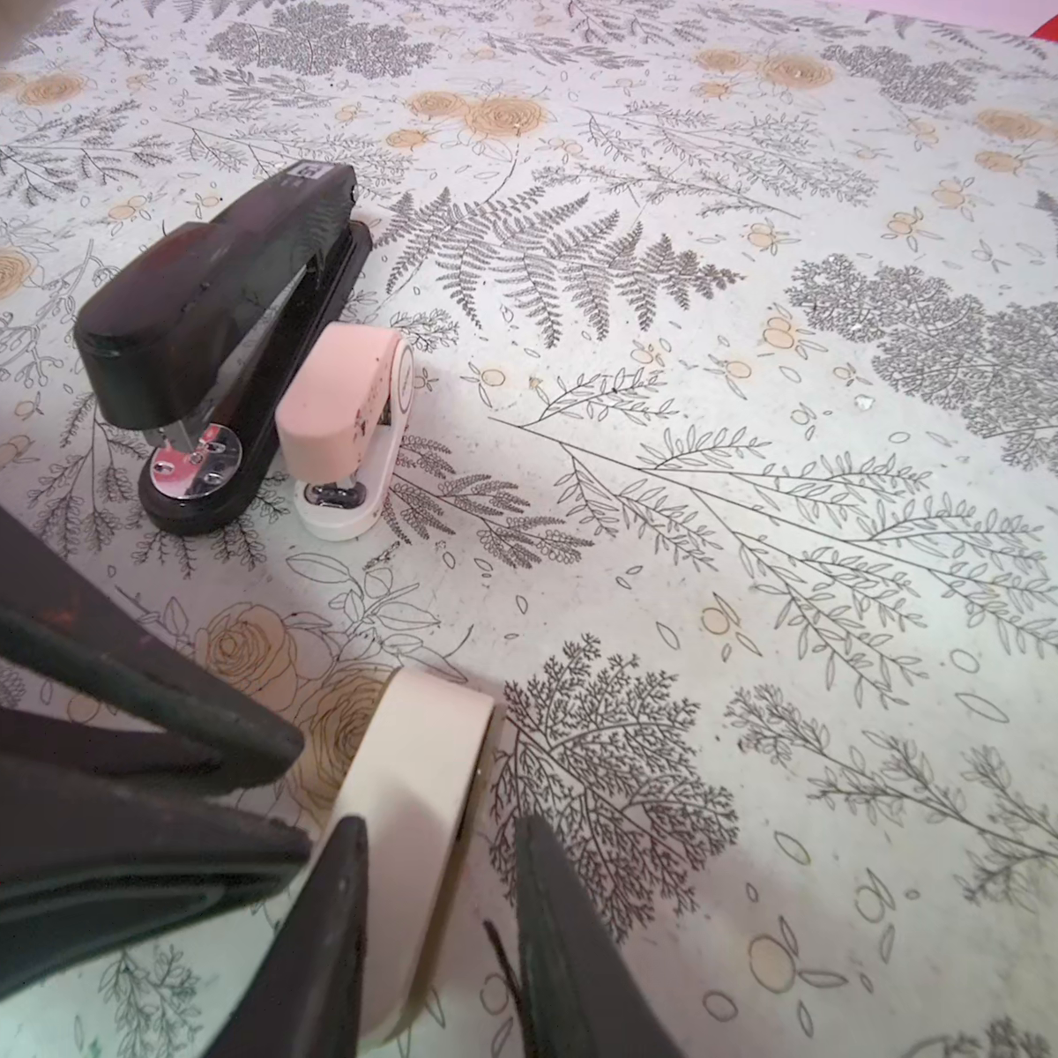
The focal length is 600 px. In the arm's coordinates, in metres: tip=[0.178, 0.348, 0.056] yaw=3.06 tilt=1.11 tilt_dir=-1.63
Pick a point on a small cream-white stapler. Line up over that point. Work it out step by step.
Small cream-white stapler: at (431, 761)
Spot straight below the gripper: (438, 863)
Error right in the picture ≈ -0.001 m
Error up in the picture ≈ 0.016 m
Picture right, in the arm's axes = (cos(yaw), sin(yaw)) = (cos(3.06), sin(3.06)) = (-0.997, 0.082)
Picture up, in the arm's axes = (-sin(yaw), cos(yaw)) = (-0.082, -0.997)
Move = error right × picture right + error up × picture up = -0.001 × (-0.997, 0.082) + 0.016 × (-0.082, -0.997) = (0.000, -0.016) m
New position = tip + move = (0.178, 0.348) + (0.000, -0.016) = (0.178, 0.332) m
Distance to move = √(0.000² + (-0.016)²) = 0.016 m
Lined up already (within 0.02 m)? 0.016 < 0.02, so yes
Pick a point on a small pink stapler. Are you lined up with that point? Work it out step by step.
Small pink stapler: at (343, 421)
Spot straight below the gripper: (438, 863)
Error right in the picture ≈ -0.024 m
Error up in the picture ≈ 0.093 m
Picture right, in the arm's axes = (cos(yaw), sin(yaw)) = (cos(3.06), sin(3.06)) = (-0.997, 0.082)
Picture up, in the arm's axes = (-sin(yaw), cos(yaw)) = (-0.082, -0.997)
Move = error right × picture right + error up × picture up = -0.024 × (-0.997, 0.082) + 0.093 × (-0.082, -0.997) = (0.016, -0.095) m
New position = tip + move = (0.178, 0.348) + (0.016, -0.095) = (0.194, 0.253) m
Distance to move = √(0.016² + (-0.095)²) = 0.096 m
Lined up (within 0.02 m)? 0.096 ≥ 0.02, so no
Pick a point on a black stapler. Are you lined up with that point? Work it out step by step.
Black stapler: at (211, 349)
Spot straight below the gripper: (438, 863)
Error right in the picture ≈ -0.060 m
Error up in the picture ≈ 0.113 m
Picture right, in the arm's axes = (cos(yaw), sin(yaw)) = (cos(3.06), sin(3.06)) = (-0.997, 0.082)
Picture up, in the arm's axes = (-sin(yaw), cos(yaw)) = (-0.082, -0.997)
Move = error right × picture right + error up × picture up = -0.060 × (-0.997, 0.082) + 0.113 × (-0.082, -0.997) = (0.051, -0.118) m
New position = tip + move = (0.178, 0.348) + (0.051, -0.118) = (0.229, 0.230) m
Distance to move = √(0.051² + (-0.118)²) = 0.129 m
Lined up (within 0.02 m)? 0.129 ≥ 0.02, so no
